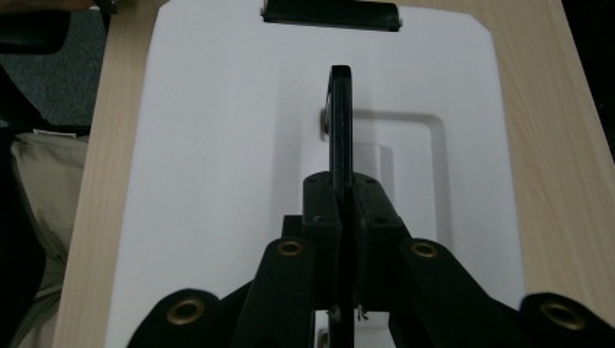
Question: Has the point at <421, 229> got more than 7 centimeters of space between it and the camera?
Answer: yes

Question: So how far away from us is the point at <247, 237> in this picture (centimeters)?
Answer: about 12.2 centimeters

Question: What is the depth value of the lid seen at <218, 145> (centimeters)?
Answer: about 13.6 centimeters

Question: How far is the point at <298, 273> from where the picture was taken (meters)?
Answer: about 0.062 meters

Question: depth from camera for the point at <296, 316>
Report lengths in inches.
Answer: about 2.0 inches

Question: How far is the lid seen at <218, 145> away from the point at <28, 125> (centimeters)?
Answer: about 59.3 centimeters

